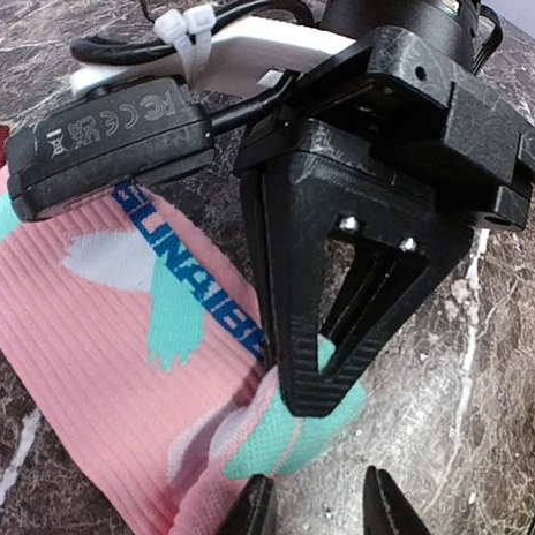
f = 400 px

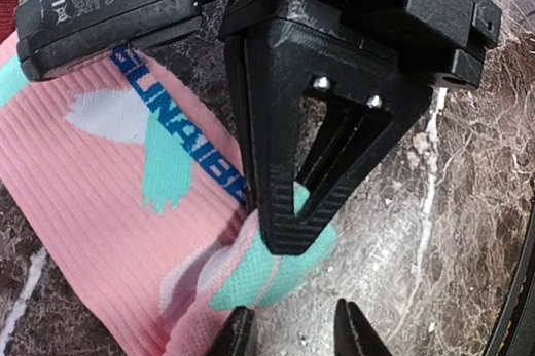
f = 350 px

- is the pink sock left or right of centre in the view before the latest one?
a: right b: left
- b: left
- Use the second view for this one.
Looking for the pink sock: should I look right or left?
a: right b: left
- b: left
